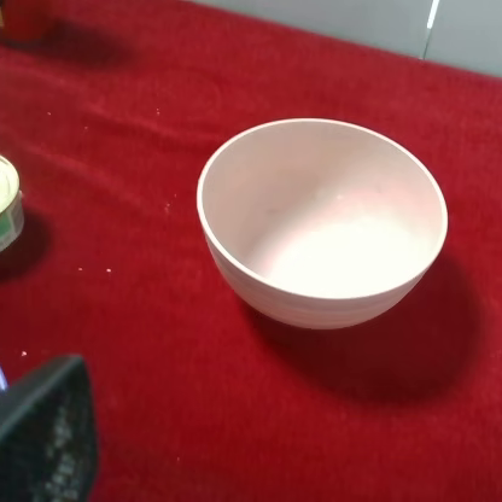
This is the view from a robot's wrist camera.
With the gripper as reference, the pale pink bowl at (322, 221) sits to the left.
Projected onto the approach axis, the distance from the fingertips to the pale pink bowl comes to 14.2 inches.
